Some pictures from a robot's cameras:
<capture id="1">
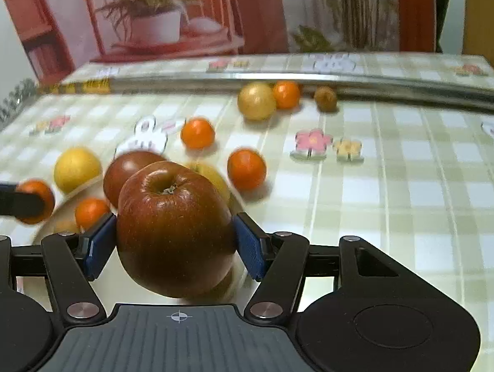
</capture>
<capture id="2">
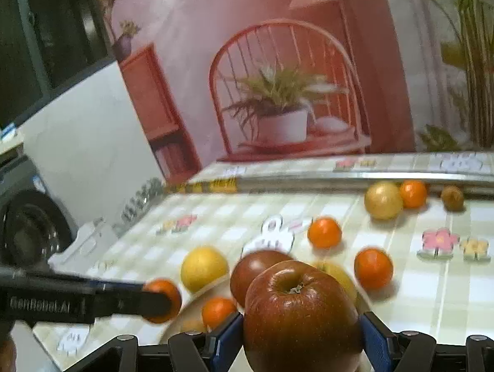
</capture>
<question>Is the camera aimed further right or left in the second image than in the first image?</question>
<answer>left</answer>
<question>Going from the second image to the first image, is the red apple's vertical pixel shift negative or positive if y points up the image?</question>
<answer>positive</answer>
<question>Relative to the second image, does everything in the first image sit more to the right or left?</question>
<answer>left</answer>
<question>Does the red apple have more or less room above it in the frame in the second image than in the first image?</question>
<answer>more</answer>
